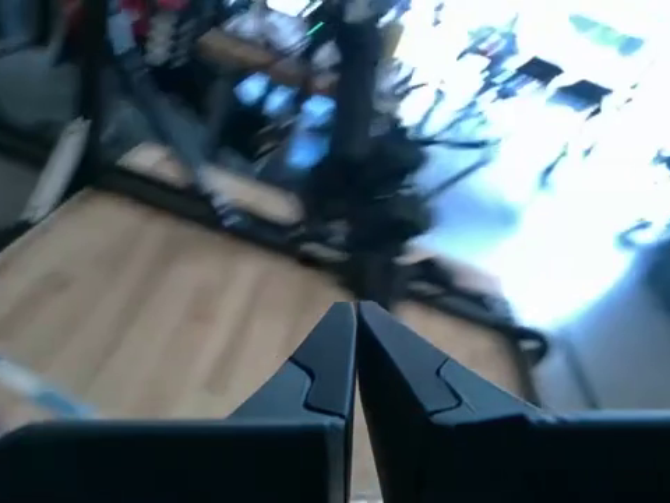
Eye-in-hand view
| larger camera distance the surface at (81, 77) or the surface at (433, 31) | The surface at (433, 31) |
| distance from camera to the surface at (131, 334) | 1.7 ft |
| the surface at (9, 164)-to-surface at (496, 203) depth gap | 9.1 ft |
| distance the surface at (539, 289) to the surface at (81, 77) | 8.7 ft |
